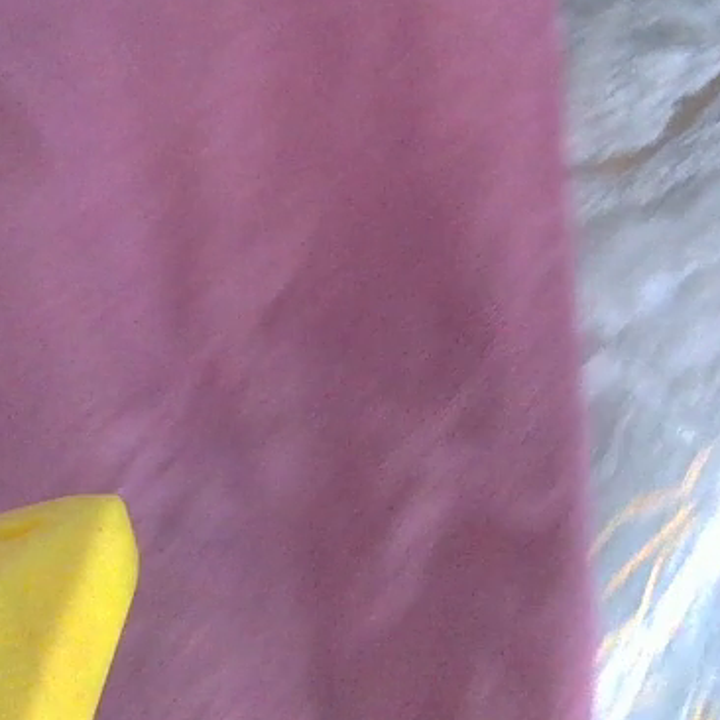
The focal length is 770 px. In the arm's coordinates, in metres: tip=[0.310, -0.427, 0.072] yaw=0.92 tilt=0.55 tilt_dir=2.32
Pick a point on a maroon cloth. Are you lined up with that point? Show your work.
Maroon cloth: at (191, 231)
Where the gripper would land: (457, 470)
Error right in the picture: about -0.048 m
Error up in the picture: about 0.043 m
Picture right, in the arm's axes = (cos(yaw), sin(yaw)) = (cos(0.92), sin(0.92)) = (0.606, 0.796)
Picture up, in the arm's axes = (-sin(yaw), cos(yaw)) = (-0.796, 0.606)
Move = error right * picture right + error up * picture up = -0.048 * (0.606, 0.796) + 0.043 * (-0.796, 0.606) = (-0.063, -0.012) m
Target = tip + move = (0.310, -0.427) + (-0.063, -0.012) = (0.247, -0.439) m
Length of the move = sqrt((-0.063)^2 + (-0.012)^2) = 0.064 m
Lined up (within 0.02 m)? 0.064 >= 0.02, so no
